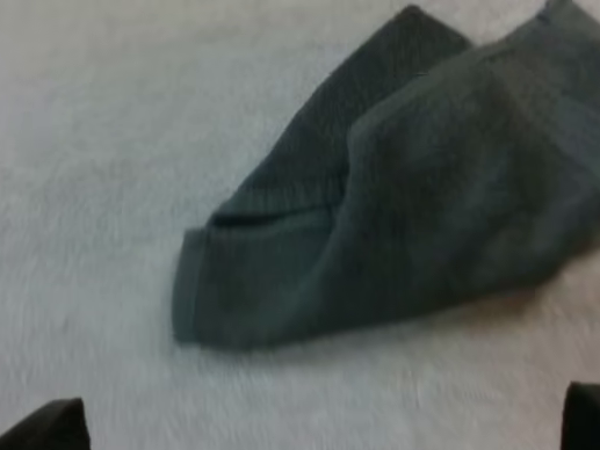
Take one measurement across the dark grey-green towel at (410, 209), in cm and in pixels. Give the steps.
Physical size ≈ 14.7 cm
Endpoints: (375, 35), (431, 310)
Size in pixels = √((431 − 375)² + (310 − 35)²) = 281 px
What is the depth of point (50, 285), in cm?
43.6
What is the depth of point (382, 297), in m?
0.33
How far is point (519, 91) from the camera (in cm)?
34.3
